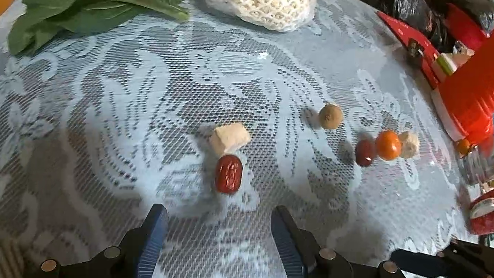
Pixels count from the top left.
Using screen coordinates where y increases downward, is the dy needed to move a cursor from the red date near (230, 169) to the tan fruit near (330, 116) negative or positive?
negative
If the picture were mirrored top-to-bottom, would the tan fruit near (330, 116) then sit nearer the bottom edge than the red date?
yes
In a list sorted by decreasing x-coordinate, would an object exactly at the image centre come before or after the tan fruit near (330, 116)?
after
A tool is carried from the tan fruit near (330, 116) straight over to the red date. Does it head left or right in the picture?
left
